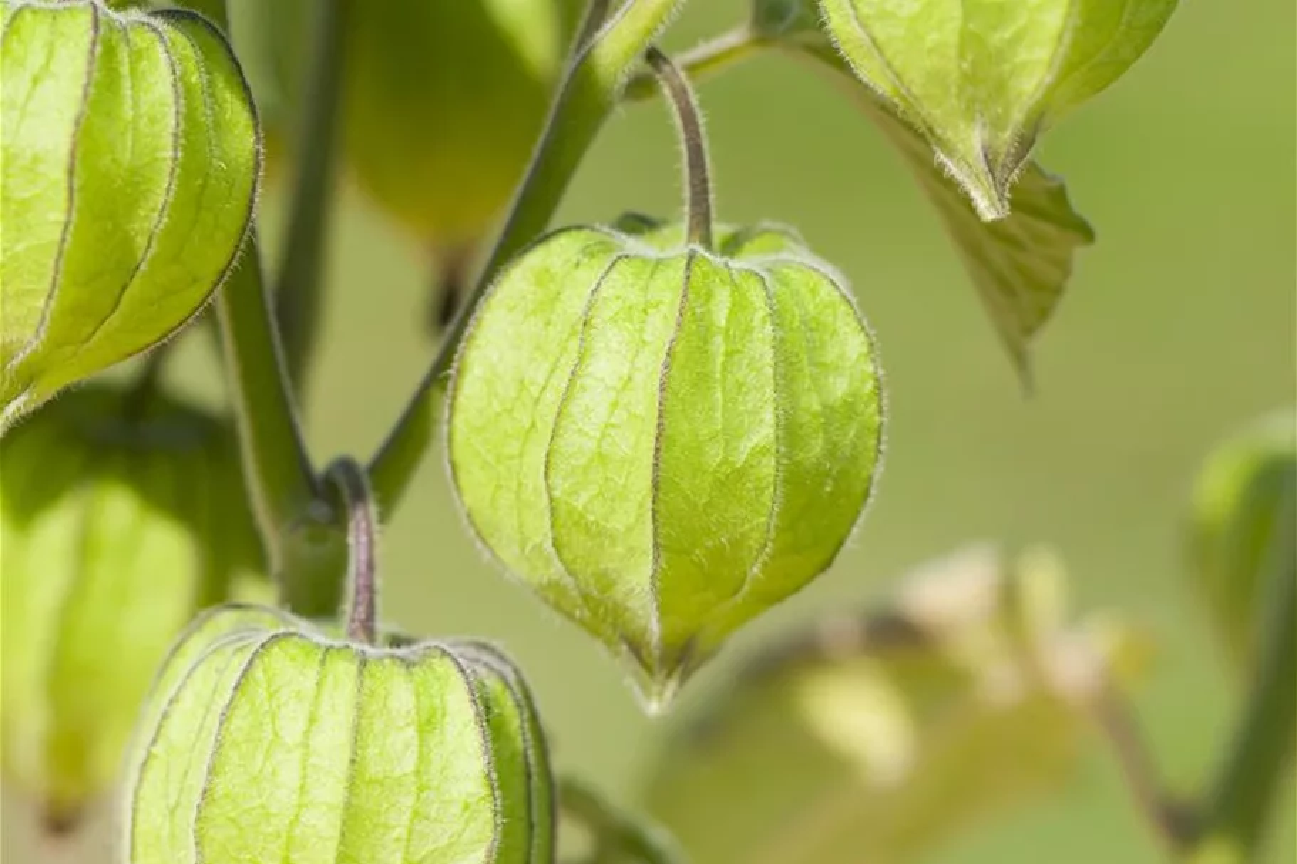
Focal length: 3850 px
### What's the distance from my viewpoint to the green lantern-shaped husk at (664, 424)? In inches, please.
about 10.8 inches

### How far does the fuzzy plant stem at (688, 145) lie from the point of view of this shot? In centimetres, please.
about 29.0 centimetres

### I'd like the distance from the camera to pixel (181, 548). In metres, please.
about 0.324 metres

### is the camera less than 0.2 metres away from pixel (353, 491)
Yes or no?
no

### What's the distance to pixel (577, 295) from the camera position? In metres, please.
about 0.279 metres

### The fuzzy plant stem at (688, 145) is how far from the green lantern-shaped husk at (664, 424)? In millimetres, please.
about 26 millimetres

